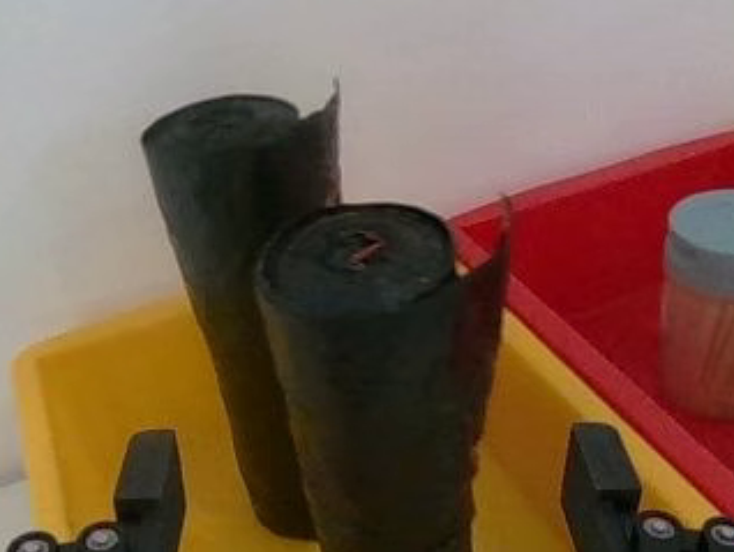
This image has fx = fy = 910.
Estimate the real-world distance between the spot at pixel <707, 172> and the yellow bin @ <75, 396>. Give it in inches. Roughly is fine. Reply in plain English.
Somewhere around 12 in.
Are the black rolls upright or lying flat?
The black rolls are standing upright, leaning slightly.
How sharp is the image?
Somewhat soft and grainy
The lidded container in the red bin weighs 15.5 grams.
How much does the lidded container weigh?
15.5 grams
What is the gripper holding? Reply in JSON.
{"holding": null}
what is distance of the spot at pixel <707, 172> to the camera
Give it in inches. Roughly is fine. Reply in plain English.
That's 18 in.
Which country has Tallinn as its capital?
Estonia
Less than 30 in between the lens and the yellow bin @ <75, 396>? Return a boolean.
True
